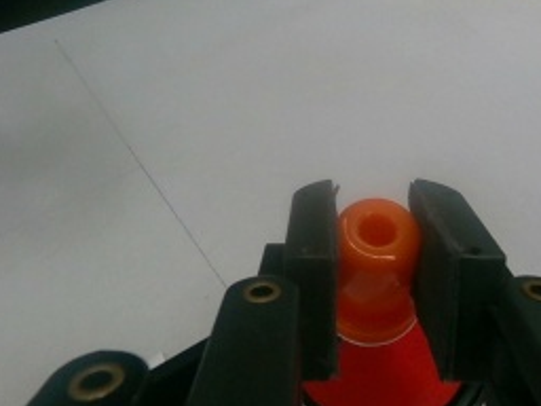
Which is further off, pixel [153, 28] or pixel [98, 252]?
Pixel [153, 28], it's more distant.
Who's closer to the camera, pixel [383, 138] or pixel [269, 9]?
Closer: pixel [383, 138]
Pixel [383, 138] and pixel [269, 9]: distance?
Best guess: 181 mm.
